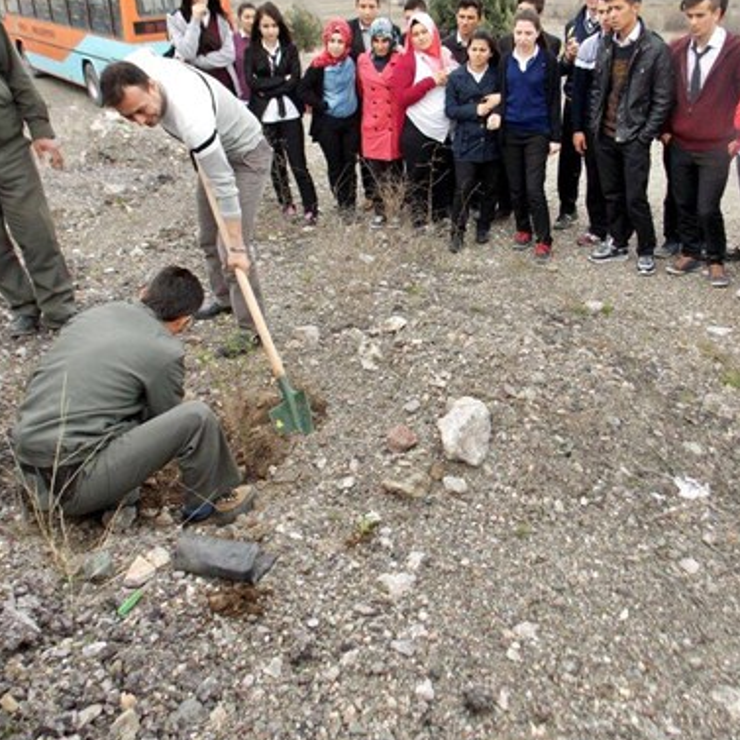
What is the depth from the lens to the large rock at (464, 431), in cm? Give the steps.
Edges: (466, 395), (467, 465)
Actual span across the view ≈ 29.3 cm
Span in the image = √((467 - 466)² + (465 - 395)²) = 70 px
Focal length ≈ 690 px
Distance from the camera = focal length × actual span / span in the image = 690 × 29.3 / 70 = 288.8 cm
